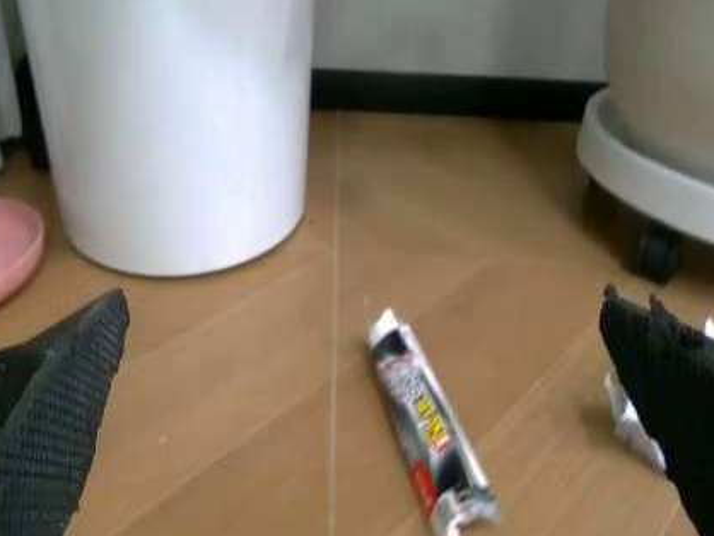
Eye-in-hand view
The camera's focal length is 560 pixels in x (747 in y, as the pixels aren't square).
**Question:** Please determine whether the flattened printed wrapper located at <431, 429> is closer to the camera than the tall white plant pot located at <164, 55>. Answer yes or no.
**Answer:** Yes

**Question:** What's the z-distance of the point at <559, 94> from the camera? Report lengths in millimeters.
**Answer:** 1103

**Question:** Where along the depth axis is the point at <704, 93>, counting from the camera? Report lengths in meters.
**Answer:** 0.650

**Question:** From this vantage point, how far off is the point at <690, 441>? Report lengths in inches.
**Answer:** 4.0

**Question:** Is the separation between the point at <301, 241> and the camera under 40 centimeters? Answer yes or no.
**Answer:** No

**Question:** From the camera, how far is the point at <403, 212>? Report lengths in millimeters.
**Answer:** 815

